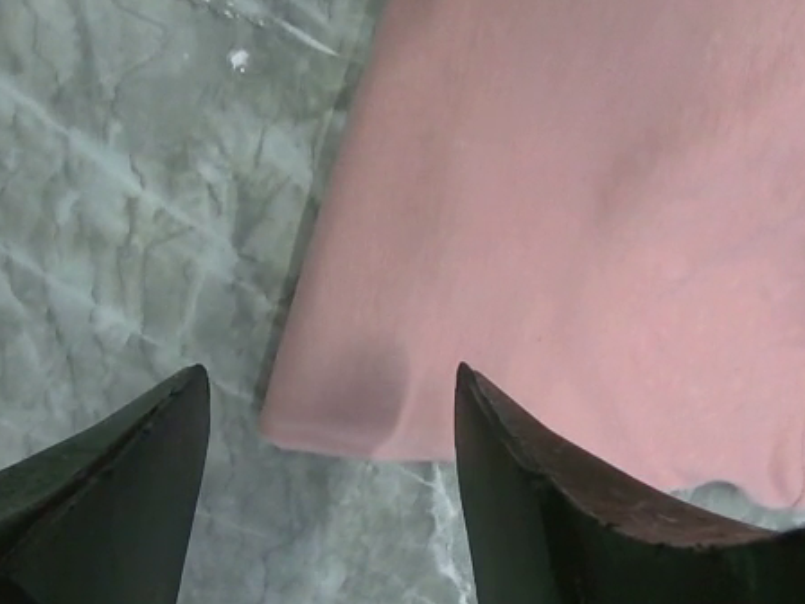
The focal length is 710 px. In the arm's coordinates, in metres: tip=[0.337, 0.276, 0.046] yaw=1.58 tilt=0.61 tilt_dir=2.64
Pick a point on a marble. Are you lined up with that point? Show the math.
Marble: pixel (54, 105)
Spot straight below the gripper: (293, 328)
Error right in the picture: about -0.048 m
Error up in the picture: about 0.055 m
Picture right, in the arm's axes = (cos(yaw), sin(yaw)) = (cos(1.58), sin(1.58)) = (-0.009, 1.000)
Picture up, in the arm's axes = (-sin(yaw), cos(yaw)) = (-1.000, -0.009)
Move = error right * picture right + error up * picture up = -0.048 * (-0.009, 1.000) + 0.055 * (-1.000, -0.009) = (-0.055, -0.048) m
New position = tip + move = (0.337, 0.276) + (-0.055, -0.048) = (0.282, 0.228) m
Distance to move = sqrt((-0.055)^2 + (-0.048)^2) = 0.073 m
Lined up (within 0.02 m)? 0.073 >= 0.02, so no
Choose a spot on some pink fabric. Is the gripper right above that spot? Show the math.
Pink fabric: pixel (620, 191)
Spot straight below the gripper: (293, 328)
Error right in the picture: about 0.094 m
Error up in the picture: about 0.028 m
Picture right, in the arm's axes = (cos(yaw), sin(yaw)) = (cos(1.58), sin(1.58)) = (-0.009, 1.000)
Picture up, in the arm's axes = (-sin(yaw), cos(yaw)) = (-1.000, -0.009)
Move = error right * picture right + error up * picture up = 0.094 * (-0.009, 1.000) + 0.028 * (-1.000, -0.009) = (-0.029, 0.094) m
New position = tip + move = (0.337, 0.276) + (-0.029, 0.094) = (0.308, 0.370) m
Distance to move = sqrt((-0.029)^2 + 0.094^2) = 0.098 m
Lined up (within 0.02 m)? 0.098 >= 0.02, so no
